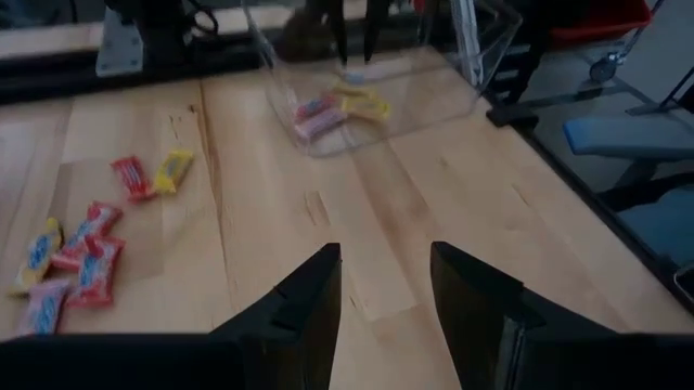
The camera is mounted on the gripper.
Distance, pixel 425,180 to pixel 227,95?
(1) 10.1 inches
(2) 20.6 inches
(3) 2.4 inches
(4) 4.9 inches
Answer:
(1)
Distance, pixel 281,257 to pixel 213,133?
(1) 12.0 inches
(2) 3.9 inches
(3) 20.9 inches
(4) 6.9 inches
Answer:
(4)
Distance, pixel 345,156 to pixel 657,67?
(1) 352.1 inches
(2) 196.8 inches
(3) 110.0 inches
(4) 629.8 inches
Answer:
(3)
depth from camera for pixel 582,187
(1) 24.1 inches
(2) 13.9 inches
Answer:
(2)
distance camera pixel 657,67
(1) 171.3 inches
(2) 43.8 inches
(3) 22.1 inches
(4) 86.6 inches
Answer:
(4)
